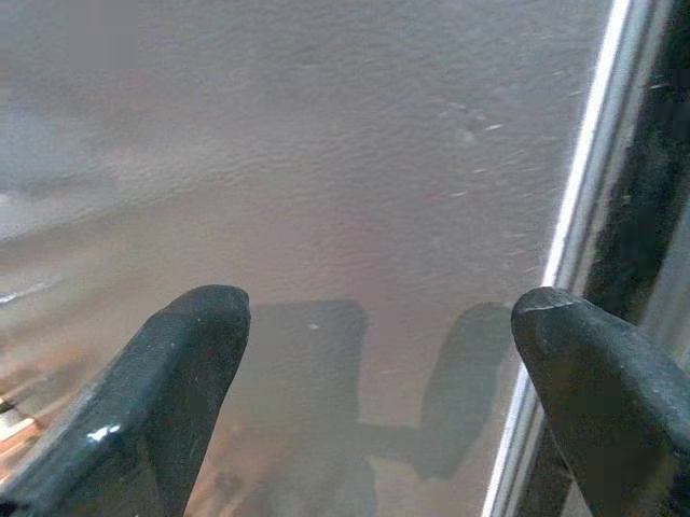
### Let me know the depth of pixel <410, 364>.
15.4 cm

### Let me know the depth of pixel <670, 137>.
9.7 cm

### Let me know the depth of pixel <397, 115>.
11.6 cm

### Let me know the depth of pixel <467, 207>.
11.8 cm

